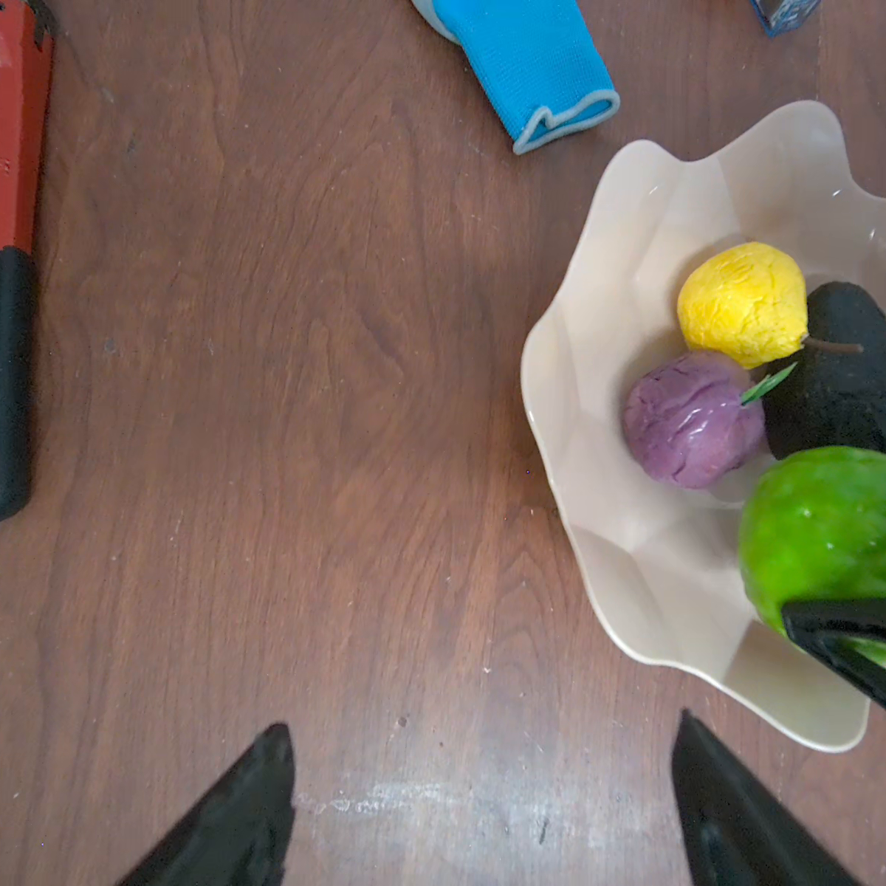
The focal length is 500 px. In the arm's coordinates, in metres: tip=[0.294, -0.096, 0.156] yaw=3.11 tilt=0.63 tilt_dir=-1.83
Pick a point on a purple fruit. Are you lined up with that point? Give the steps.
Purple fruit: pixel (687, 419)
Going straight down, the gripper lands at: (432, 618)
Offset right in the picture ≈ 0.104 m
Offset up in the picture ≈ 0.082 m
Picture right, in the arm's axes = (cos(yaw), sin(yaw)) = (cos(3.11), sin(3.11)) = (-1.000, 0.032)
Picture up, in the arm's axes = (-sin(yaw), cos(yaw)) = (-0.032, -1.000)
Move = offset right × picture right + offset up × picture up = 0.104 × (-1.000, 0.032) + 0.082 × (-0.032, -1.000) = (-0.107, -0.079) m
Goal = tip + move = (0.294, -0.096) + (-0.107, -0.079) = (0.187, -0.175) m
Distance to move = √((-0.107)² + (-0.079)²) = 0.133 m
Lined up (within 0.02 m)? 0.133 ≥ 0.02, so no
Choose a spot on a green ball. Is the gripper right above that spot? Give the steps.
Green ball: pixel (855, 529)
Going straight down, the gripper lands at: (432, 618)
Offset right in the picture ≈ 0.142 m
Offset up in the picture ≈ 0.039 m
Picture right, in the arm's axes = (cos(yaw), sin(yaw)) = (cos(3.11), sin(3.11)) = (-1.000, 0.032)
Picture up, in the arm's axes = (-sin(yaw), cos(yaw)) = (-0.032, -1.000)
Move = offset right × picture right + offset up × picture up = 0.142 × (-1.000, 0.032) + 0.039 × (-0.032, -1.000) = (-0.143, -0.034) m
Goal = tip + move = (0.294, -0.096) + (-0.143, -0.034) = (0.151, -0.130) m
Distance to move = √((-0.143)² + (-0.034)²) = 0.147 m
Lined up (within 0.02 m)? 0.147 ≥ 0.02, so no
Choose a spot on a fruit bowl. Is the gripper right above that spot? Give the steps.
Fruit bowl: pixel (633, 537)
Going straight down, the gripper lands at: (432, 618)
Offset right in the picture ≈ 0.090 m
Offset up in the picture ≈ 0.036 m
Picture right, in the arm's axes = (cos(yaw), sin(yaw)) = (cos(3.11), sin(3.11)) = (-1.000, 0.032)
Picture up, in the arm's axes = (-sin(yaw), cos(yaw)) = (-0.032, -1.000)
Move = offset right × picture right + offset up × picture up = 0.090 × (-1.000, 0.032) + 0.036 × (-0.032, -1.000) = (-0.091, -0.033) m
Goal = tip + move = (0.294, -0.096) + (-0.091, -0.033) = (0.203, -0.129) m
Distance to move = √((-0.091)² + (-0.033)²) = 0.097 m
Lined up (within 0.02 m)? 0.097 ≥ 0.02, so no
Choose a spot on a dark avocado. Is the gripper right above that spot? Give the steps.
Dark avocado: pixel (844, 385)
Going straight down, the gripper lands at: (432, 618)
Offset right in the picture ≈ 0.178 m
Offset up in the picture ≈ 0.099 m
Picture right, in the arm's axes = (cos(yaw), sin(yaw)) = (cos(3.11), sin(3.11)) = (-1.000, 0.032)
Picture up, in the arm's axes = (-sin(yaw), cos(yaw)) = (-0.032, -1.000)
Move = offset right × picture right + offset up × picture up = 0.178 × (-1.000, 0.032) + 0.099 × (-0.032, -1.000) = (-0.181, -0.093) m
Goal = tip + move = (0.294, -0.096) + (-0.181, -0.093) = (0.113, -0.189) m
Distance to move = √((-0.181)² + (-0.093)²) = 0.203 m
Lined up (within 0.02 m)? 0.203 ≥ 0.02, so no
